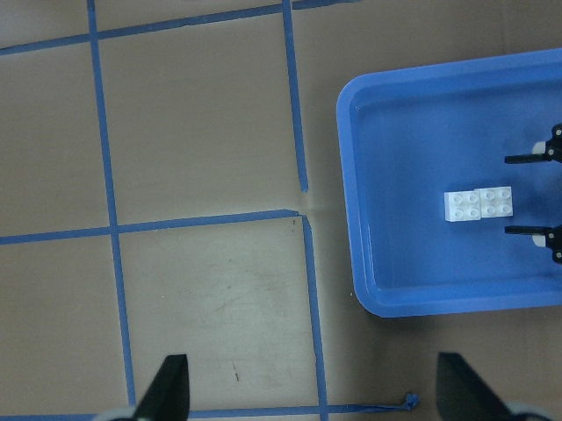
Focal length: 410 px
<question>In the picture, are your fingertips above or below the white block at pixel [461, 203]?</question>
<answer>The fingertips appear below the white block at pixel [461, 203] in the picture.</answer>
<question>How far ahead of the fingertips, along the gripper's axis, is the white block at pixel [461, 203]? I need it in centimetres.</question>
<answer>About 28.5 cm along the axis.</answer>
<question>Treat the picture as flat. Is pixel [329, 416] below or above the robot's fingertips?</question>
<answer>In the picture, pixel [329, 416] is below the robot's fingertips.</answer>
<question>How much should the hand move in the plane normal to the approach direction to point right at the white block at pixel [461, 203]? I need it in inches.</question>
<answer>Aligning the claw with the white block at pixel [461, 203] in the tool frame takes 7.0 in to the right and 1.4 in up.</answer>
